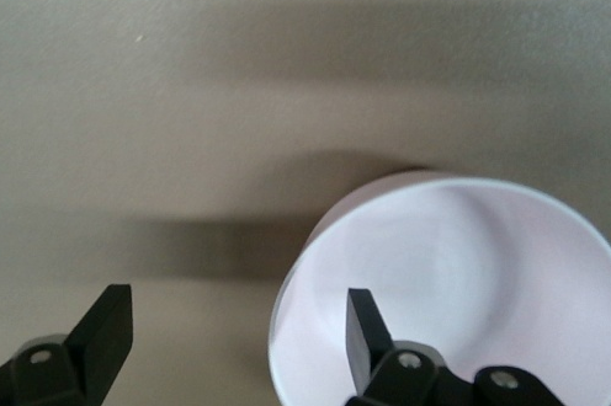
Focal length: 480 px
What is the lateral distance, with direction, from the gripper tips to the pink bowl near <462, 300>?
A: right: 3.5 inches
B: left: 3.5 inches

A

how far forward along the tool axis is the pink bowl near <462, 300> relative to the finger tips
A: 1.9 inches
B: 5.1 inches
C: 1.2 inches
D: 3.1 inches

C

